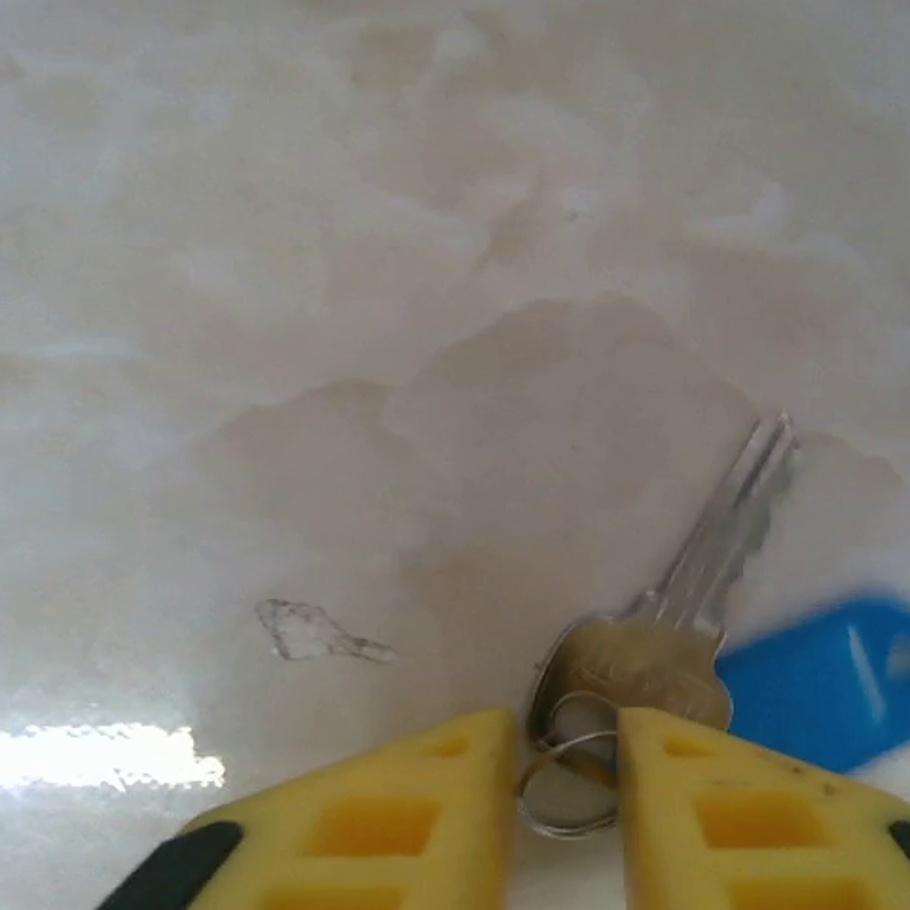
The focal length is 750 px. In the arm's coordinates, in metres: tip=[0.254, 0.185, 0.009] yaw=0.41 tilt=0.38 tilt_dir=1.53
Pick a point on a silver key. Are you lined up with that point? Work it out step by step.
Silver key: pixel (715, 552)
Spot straight below the gripper: (565, 735)
Error right in the image ~ 0.020 m
Error up in the image ~ 0.023 m
Image right, in the arm's axes = (cos(yaw), sin(yaw)) = (cos(0.41), sin(0.41)) = (0.917, 0.399)
Image up, in the arm's axes = (-sin(yaw), cos(yaw)) = (-0.399, 0.917)
Move = error right * image right + error up * image up = 0.020 * (0.917, 0.399) + 0.023 * (-0.399, 0.917) = (0.009, 0.029) m
Goal = tip + move = (0.254, 0.185) + (0.009, 0.029) = (0.263, 0.214) m
Length of the move = sqrt(0.009**2 + 0.029**2) = 0.030 m
Lined up (within 0.02 m)? 0.030 >= 0.02, so no
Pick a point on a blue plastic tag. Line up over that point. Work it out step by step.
Blue plastic tag: pixel (838, 681)
Spot straight below the gripper: (565, 735)
Error right in the image ~ 0.039 m
Error up in the image ~ 0.004 m
Image right, in the arm's axes = (cos(yaw), sin(yaw)) = (cos(0.41), sin(0.41)) = (0.917, 0.399)
Image up, in the arm's axes = (-sin(yaw), cos(yaw)) = (-0.399, 0.917)
Move = error right * image right + error up * image up = 0.039 * (0.917, 0.399) + 0.004 * (-0.399, 0.917) = (0.034, 0.019) m
Goal = tip + move = (0.254, 0.185) + (0.034, 0.019) = (0.288, 0.204) m
Length of the move = sqrt(0.034**2 + 0.019**2) = 0.039 m
Lined up already (within 0.02 m)? 0.039 >= 0.02, so no
